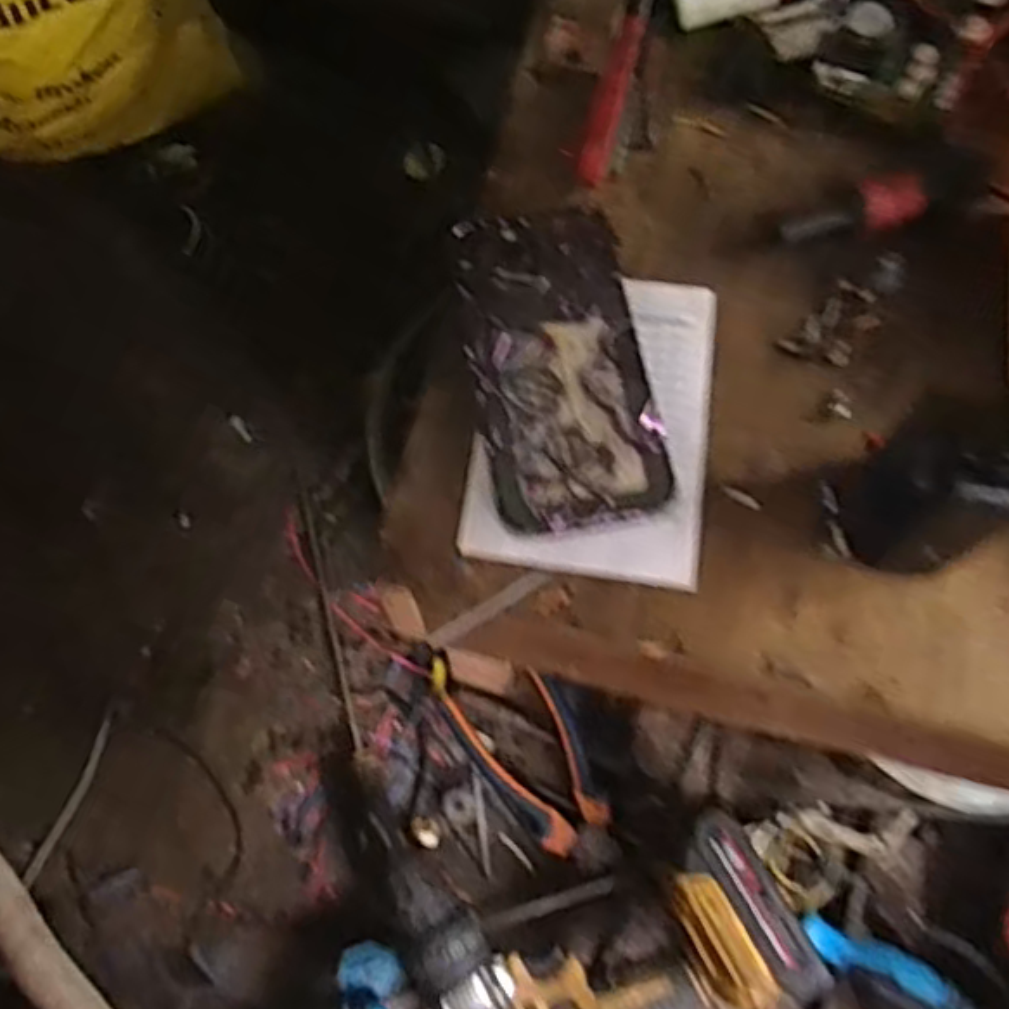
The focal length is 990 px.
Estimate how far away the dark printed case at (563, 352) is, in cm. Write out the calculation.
Endpoints: (505, 217), (586, 530)
True size ≈ 15.0 cm
Apparent size = √((586 - 505)² + (530 - 217)²) = 323 px
Distance = focal length · true size / apparent size = 990 · 15.0 / 323 = 46.0 cm
